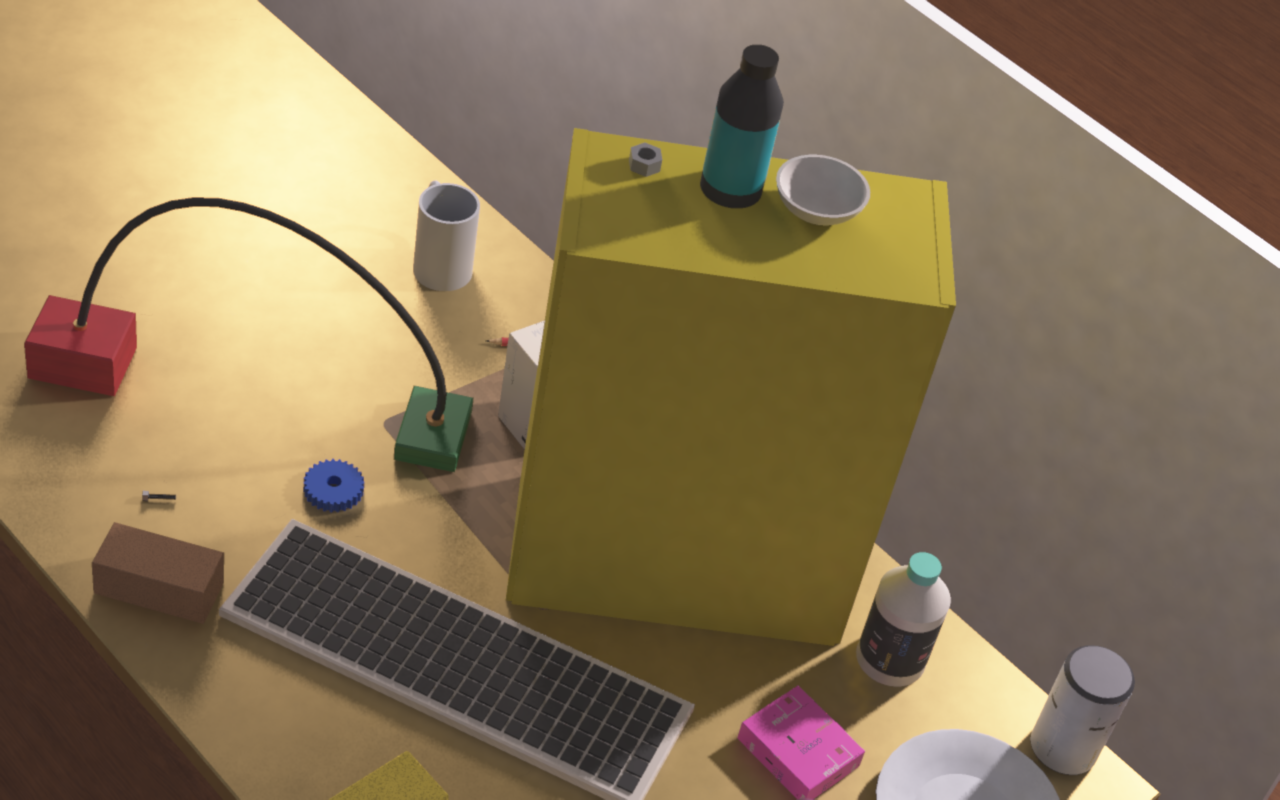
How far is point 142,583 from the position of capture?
1.97m

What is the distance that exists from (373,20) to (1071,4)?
1.82 meters

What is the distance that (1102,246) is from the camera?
88.95 inches

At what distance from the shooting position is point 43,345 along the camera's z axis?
7.015ft

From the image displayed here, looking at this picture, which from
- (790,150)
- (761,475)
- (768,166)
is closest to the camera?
(768,166)

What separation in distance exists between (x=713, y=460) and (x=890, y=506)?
0.85 m

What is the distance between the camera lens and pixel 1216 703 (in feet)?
7.95

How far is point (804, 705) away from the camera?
2.00 m

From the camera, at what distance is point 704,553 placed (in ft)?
6.55

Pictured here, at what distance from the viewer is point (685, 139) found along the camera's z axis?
271.4 centimetres

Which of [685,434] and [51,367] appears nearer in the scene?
[685,434]

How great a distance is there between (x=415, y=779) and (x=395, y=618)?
0.644 feet

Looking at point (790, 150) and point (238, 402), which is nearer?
point (238, 402)

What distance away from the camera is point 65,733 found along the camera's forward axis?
112.90 inches

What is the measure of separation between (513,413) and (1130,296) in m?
0.66

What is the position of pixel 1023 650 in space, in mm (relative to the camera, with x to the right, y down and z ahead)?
(473, 309, 2638)

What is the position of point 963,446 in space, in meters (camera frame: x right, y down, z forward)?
(0.388, 0.056, 2.562)
